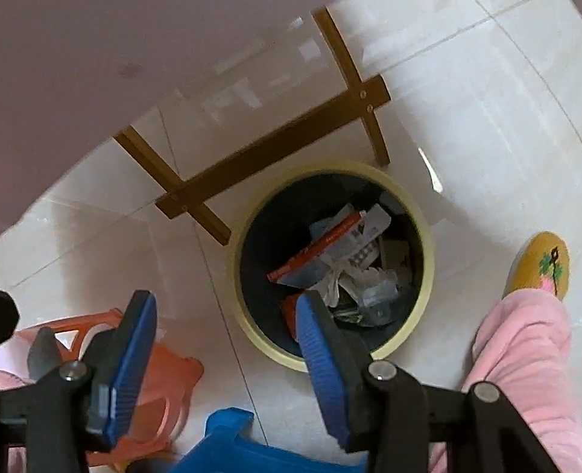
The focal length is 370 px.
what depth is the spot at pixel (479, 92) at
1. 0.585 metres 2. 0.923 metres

1.

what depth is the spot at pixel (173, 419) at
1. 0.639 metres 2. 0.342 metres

1.

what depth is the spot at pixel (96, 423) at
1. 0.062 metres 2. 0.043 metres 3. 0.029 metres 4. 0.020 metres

1.

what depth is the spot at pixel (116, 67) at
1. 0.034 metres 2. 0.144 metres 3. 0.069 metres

2.

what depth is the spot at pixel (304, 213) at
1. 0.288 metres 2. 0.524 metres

2.

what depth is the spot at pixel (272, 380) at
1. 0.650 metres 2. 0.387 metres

1.

